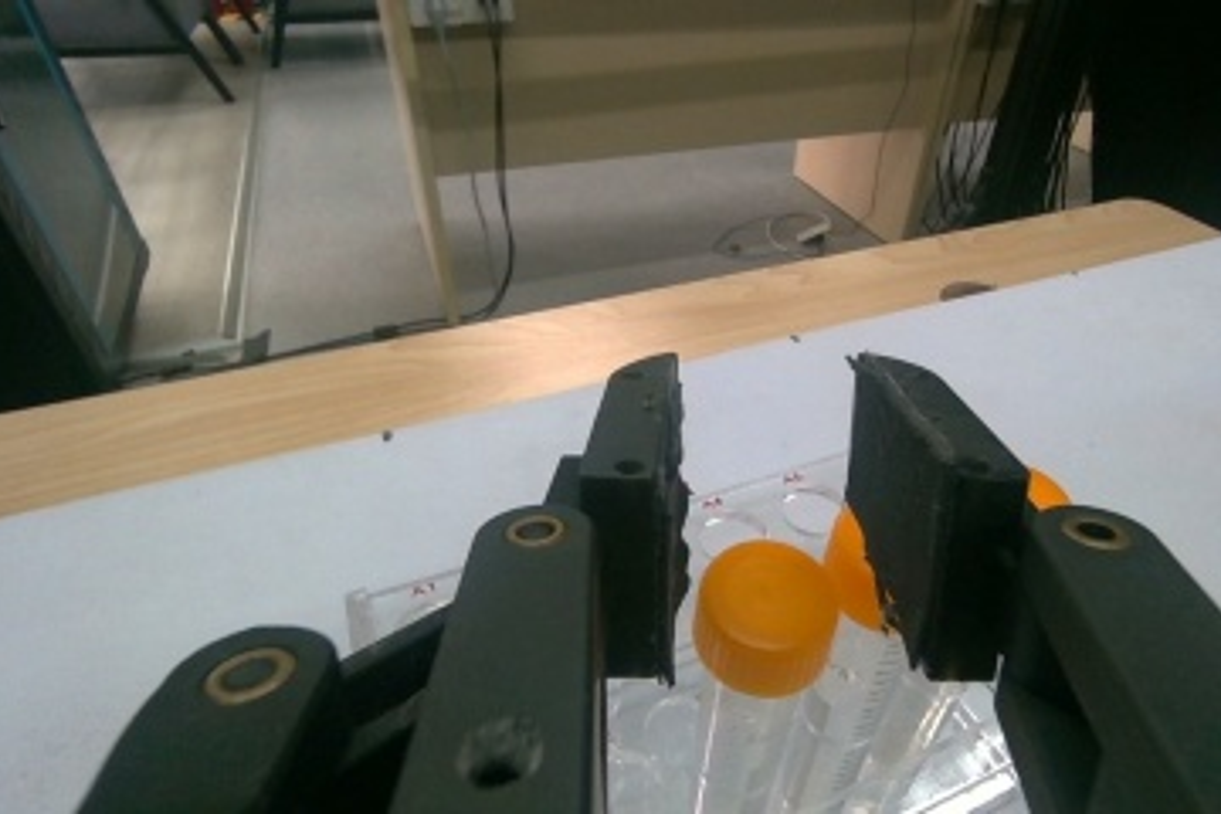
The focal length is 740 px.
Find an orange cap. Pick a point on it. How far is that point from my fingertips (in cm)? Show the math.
Where the fingertips would meet: at (756, 419), depth ≈ 11.2 cm
Orange cap: at (764, 625), depth ≈ 9.0 cm
Forward = object depth - fingertip depth = 9.0 - 11.2 = -2.2 cm
Right of the fingertips ≈ -0.1 cm
Down from the fingertips ≈ 2.5 cm
Distance = sqrt(forward^2 + right^2 + down^2) = sqrt((-2.2)^2 + (-0.1)^2 + 2.5^2) = 3.3 cm
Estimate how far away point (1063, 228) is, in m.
0.541
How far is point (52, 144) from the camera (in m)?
1.238
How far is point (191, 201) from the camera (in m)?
2.033
